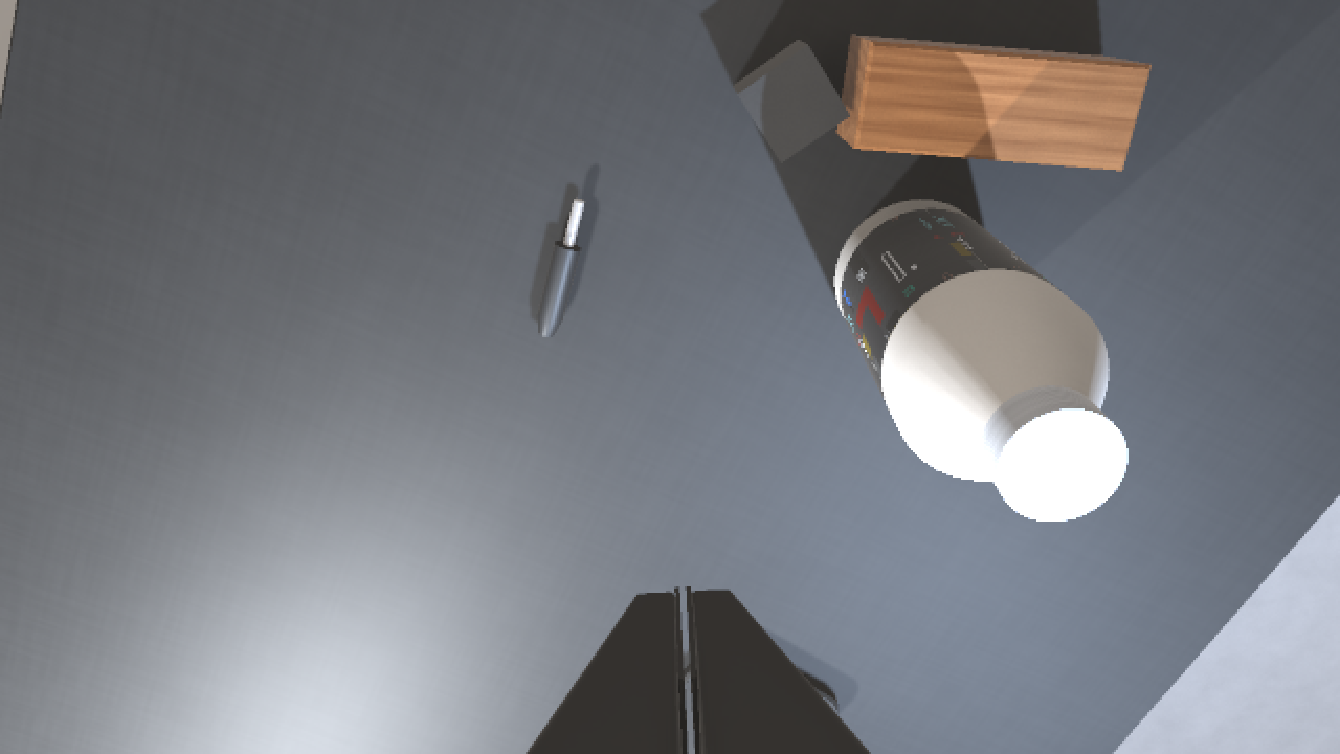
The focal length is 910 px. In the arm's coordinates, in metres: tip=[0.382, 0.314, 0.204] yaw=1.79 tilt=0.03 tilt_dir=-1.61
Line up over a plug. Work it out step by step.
Plug: at (560, 275)
Going straight down, the gripper lands at: (681, 193)
Gap right in the image ≈ -0.047 m
Gap up in the image ≈ -0.026 m
Image right, in the arm's axes = (cos(yaw), sin(yaw)) = (cos(1.79), sin(1.79)) = (-0.217, 0.976)
Image up, in the arm's axes = (-sin(yaw), cos(yaw)) = (-0.976, -0.217)
Move = gap right × image right + gap up × image up = -0.047 × (-0.217, 0.976) + (-0.026) × (-0.976, -0.217) = (0.036, -0.040) m
Target = tip + move = (0.382, 0.314) + (0.036, -0.040) = (0.418, 0.274) m
Length of the move = √(0.036² + (-0.040)²) = 0.054 m
Lined up before the move (within 0.02 m)? 0.054 ≥ 0.02, so no
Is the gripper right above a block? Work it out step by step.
Block: at (792, 99)
Going straight down, the gripper lands at: (681, 193)
Gap right in the image ≈ 0.038 m
Gap up in the image ≈ 0.034 m
Image right, in the arm's axes = (cos(yaw), sin(yaw)) = (cos(1.79), sin(1.79)) = (-0.217, 0.976)
Image up, in the arm's axes = (-sin(yaw), cos(yaw)) = (-0.976, -0.217)
Move = gap right × image right + gap up × image up = 0.038 × (-0.217, 0.976) + 0.034 × (-0.976, -0.217) = (-0.041, 0.030) m
Target = tip + move = (0.382, 0.314) + (-0.041, 0.030) = (0.341, 0.344) m
Length of the move = √((-0.041)² + 0.030²) = 0.051 m
Lined up (within 0.02 m)? 0.051 ≥ 0.02, so no
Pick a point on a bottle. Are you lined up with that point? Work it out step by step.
Bottle: at (980, 359)
Going straight down, the gripper lands at: (681, 193)
Gap right in the image ≈ 0.075 m
Gap up in the image ≈ -0.020 m
Image right, in the arm's axes = (cos(yaw), sin(yaw)) = (cos(1.79), sin(1.79)) = (-0.217, 0.976)
Image up, in the arm's axes = (-sin(yaw), cos(yaw)) = (-0.976, -0.217)
Move = gap right × image right + gap up × image up = 0.075 × (-0.217, 0.976) + (-0.020) × (-0.976, -0.217) = (0.003, 0.078) m
Target = tip + move = (0.382, 0.314) + (0.003, 0.078) = (0.385, 0.392) m
Length of the move = √(0.003² + 0.078²) = 0.078 m
Lined up (within 0.02 m)? 0.078 ≥ 0.02, so no
